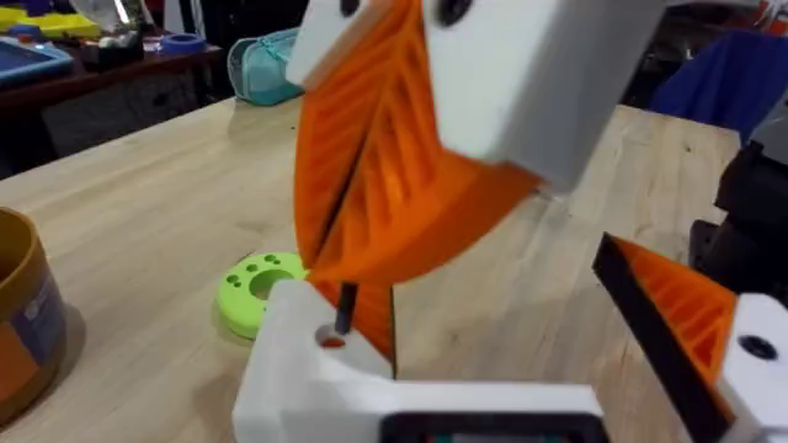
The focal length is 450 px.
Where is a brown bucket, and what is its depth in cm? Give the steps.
Location: (31, 303)
Opposite edges: (32, 224), (32, 400)
Size in pixels = 400 - 224 = 176 px
Actual size: about 11.1 cm
Distance = focal length * actual size / size in pixels = 450 * 11.1 / 176 = 28.4 cm
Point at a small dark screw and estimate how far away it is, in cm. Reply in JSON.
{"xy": [754, 343], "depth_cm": 9.1}
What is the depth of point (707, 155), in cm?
69.6
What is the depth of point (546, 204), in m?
0.540
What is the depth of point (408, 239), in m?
0.101
